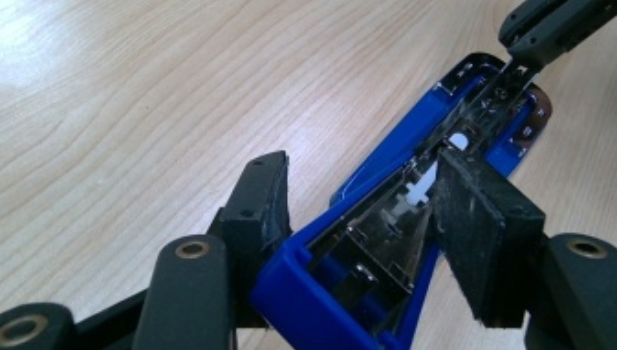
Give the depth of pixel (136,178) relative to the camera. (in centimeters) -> 16.4 centimeters
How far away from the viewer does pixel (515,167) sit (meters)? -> 0.189 meters
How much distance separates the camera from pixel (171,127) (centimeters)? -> 17.9 centimeters
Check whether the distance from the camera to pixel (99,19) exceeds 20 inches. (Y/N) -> N
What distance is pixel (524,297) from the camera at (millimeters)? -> 72 millimeters
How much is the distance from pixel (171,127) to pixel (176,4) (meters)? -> 0.082 meters
